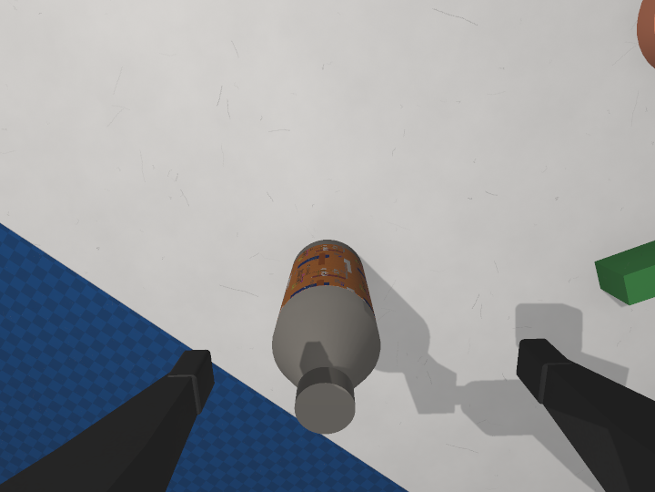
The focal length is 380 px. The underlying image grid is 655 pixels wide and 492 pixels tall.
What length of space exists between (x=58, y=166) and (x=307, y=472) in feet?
3.899

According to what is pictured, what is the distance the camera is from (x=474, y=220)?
0.351 metres

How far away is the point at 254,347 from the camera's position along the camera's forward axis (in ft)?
1.280

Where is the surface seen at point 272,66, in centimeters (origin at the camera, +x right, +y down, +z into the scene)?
(-4.5, -14.8, 31.6)

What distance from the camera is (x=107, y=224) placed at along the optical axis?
0.355 m

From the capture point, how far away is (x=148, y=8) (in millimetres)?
305

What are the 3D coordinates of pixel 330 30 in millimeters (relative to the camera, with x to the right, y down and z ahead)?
(3, -172, 308)

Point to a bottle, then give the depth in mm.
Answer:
[326, 334], 215 mm

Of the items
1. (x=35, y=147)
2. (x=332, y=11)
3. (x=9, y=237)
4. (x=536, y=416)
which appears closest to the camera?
(x=332, y=11)

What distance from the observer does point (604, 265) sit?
0.349 metres

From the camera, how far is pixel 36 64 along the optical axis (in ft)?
1.039

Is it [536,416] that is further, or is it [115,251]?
[536,416]

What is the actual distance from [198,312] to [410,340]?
21.3 cm

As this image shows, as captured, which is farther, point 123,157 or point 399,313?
point 399,313

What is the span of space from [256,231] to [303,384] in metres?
0.192

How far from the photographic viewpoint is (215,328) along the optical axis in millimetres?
384

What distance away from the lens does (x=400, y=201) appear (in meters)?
0.347

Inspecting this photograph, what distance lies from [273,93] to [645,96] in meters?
0.310
